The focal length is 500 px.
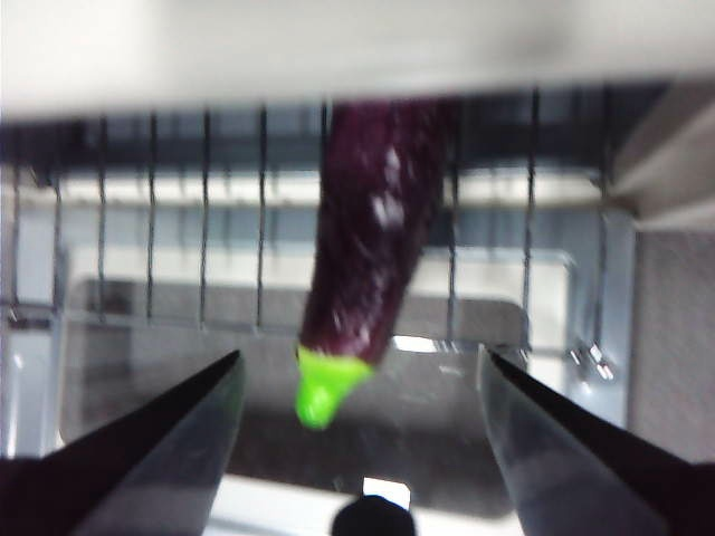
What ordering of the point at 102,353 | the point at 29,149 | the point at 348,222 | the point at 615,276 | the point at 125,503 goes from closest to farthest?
the point at 125,503 → the point at 348,222 → the point at 615,276 → the point at 29,149 → the point at 102,353

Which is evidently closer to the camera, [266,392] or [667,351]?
[667,351]

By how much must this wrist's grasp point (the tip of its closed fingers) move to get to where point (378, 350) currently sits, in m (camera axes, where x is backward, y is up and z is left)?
(-0.037, -0.003, -0.004)

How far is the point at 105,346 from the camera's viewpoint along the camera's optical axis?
0.28 meters

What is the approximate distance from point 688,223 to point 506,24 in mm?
103

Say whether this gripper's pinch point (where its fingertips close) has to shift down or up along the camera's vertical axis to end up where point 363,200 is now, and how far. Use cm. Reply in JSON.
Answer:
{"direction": "up", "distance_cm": 4.7}

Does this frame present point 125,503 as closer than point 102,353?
Yes

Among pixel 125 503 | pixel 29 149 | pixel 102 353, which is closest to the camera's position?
pixel 125 503

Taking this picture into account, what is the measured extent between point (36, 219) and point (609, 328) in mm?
293

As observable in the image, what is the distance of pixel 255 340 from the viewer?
0.833 feet

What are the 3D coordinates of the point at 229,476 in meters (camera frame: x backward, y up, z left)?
(-0.255, -0.106, 0.069)

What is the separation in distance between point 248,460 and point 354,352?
0.419 feet

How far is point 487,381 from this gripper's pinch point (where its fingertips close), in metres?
0.03

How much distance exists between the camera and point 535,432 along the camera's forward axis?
101 mm

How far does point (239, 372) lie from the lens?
0.396 feet

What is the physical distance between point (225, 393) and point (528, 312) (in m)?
0.14

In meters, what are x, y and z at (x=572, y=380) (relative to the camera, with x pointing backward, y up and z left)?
(-0.212, -0.048, -0.086)

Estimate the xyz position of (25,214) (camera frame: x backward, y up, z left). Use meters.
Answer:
(-0.277, 0.028, 0.187)

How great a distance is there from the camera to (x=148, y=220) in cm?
26.2

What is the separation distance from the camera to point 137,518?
0.261 feet

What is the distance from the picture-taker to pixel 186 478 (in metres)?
0.10

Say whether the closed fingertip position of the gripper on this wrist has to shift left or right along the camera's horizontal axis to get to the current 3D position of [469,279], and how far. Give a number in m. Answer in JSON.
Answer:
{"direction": "right", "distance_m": 0.046}

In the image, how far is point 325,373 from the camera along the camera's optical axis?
6.64 inches

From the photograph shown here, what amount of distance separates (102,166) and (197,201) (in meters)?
0.06

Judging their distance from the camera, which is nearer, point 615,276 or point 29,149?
point 615,276

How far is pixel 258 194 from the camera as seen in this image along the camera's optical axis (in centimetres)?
23.5
